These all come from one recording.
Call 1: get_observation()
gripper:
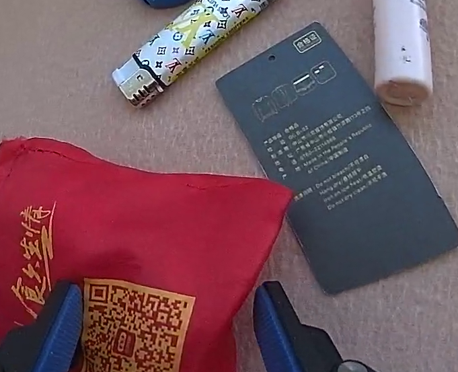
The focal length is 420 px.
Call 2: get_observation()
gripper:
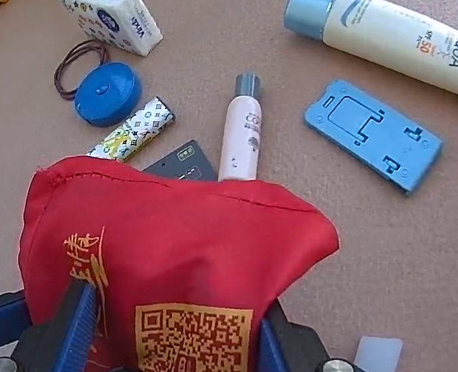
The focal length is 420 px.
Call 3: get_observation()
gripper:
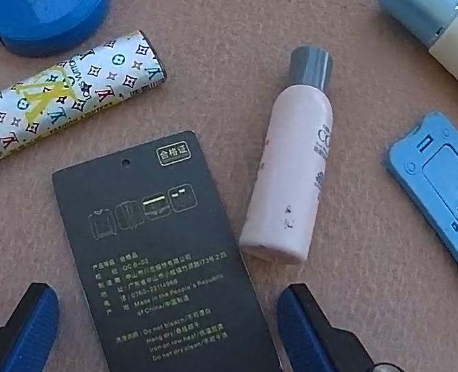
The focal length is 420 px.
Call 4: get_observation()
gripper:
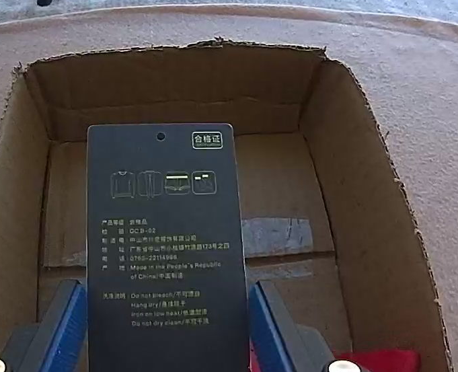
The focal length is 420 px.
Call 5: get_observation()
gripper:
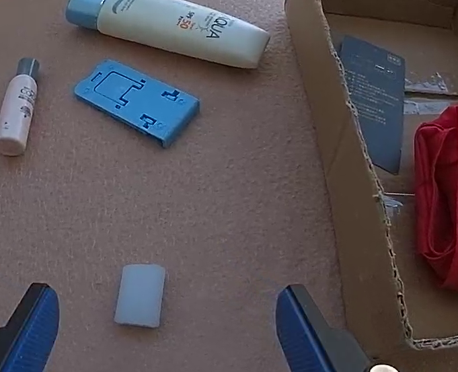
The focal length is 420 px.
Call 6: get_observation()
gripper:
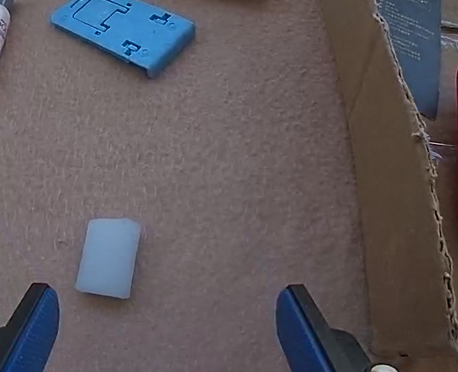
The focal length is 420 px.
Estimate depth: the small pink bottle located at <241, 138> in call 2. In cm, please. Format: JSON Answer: {"value_cm": 22.5}
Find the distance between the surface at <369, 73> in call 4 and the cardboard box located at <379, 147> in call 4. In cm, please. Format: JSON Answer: {"value_cm": 14.2}
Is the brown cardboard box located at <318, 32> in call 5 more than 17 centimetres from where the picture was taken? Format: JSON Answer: {"value": true}
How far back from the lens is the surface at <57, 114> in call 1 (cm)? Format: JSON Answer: {"value_cm": 19.0}
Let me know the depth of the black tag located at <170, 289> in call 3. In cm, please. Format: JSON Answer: {"value_cm": 12.1}
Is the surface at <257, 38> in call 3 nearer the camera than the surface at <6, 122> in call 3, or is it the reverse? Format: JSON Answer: {"value": "surface at <6, 122> in call 3"}
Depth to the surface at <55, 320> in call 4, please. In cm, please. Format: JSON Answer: {"value_cm": 8.9}
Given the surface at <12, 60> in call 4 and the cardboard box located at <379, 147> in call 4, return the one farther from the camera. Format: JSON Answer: {"value": "surface at <12, 60> in call 4"}
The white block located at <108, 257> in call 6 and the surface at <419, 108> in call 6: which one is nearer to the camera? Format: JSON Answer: {"value": "white block located at <108, 257> in call 6"}
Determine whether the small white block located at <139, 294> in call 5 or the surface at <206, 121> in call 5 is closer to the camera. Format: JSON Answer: {"value": "small white block located at <139, 294> in call 5"}
